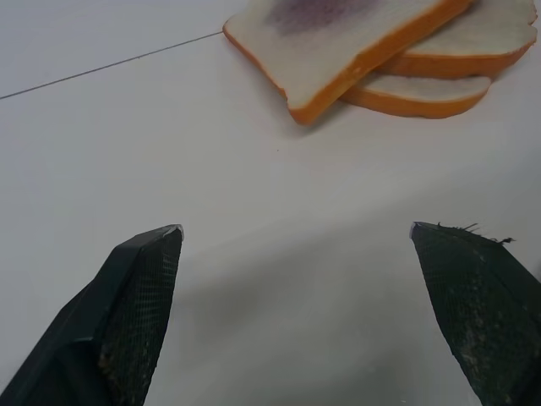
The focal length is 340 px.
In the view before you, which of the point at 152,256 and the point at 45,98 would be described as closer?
the point at 152,256

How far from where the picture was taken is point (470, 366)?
0.242 ft

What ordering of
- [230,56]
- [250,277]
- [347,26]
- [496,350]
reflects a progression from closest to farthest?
[496,350]
[250,277]
[347,26]
[230,56]

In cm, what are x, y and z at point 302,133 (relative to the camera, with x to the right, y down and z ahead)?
(1.7, -3.9, 17.7)

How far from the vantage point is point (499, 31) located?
16.5 centimetres

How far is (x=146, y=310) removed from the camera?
0.073 meters

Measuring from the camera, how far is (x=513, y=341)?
0.061 meters

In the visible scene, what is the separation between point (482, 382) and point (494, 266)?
0.99 inches

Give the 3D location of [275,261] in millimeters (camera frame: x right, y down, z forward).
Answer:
(3, 23, 139)

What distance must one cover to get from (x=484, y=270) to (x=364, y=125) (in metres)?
0.120

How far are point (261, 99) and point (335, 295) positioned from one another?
0.120 meters

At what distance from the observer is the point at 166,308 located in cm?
8.6

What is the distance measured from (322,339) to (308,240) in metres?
0.041

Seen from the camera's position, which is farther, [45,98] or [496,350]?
[45,98]

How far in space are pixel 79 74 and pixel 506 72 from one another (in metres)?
0.267

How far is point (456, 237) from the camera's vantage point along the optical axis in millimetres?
79

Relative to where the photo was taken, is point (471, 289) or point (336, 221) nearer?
point (471, 289)

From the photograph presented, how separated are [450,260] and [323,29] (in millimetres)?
133

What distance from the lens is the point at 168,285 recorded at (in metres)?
0.089

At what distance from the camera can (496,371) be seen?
0.215ft

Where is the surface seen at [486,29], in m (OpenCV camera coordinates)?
(0.109, -0.090, 0.165)

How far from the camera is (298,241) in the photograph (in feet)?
0.471

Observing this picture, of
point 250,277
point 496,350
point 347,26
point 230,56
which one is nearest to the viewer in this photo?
point 496,350
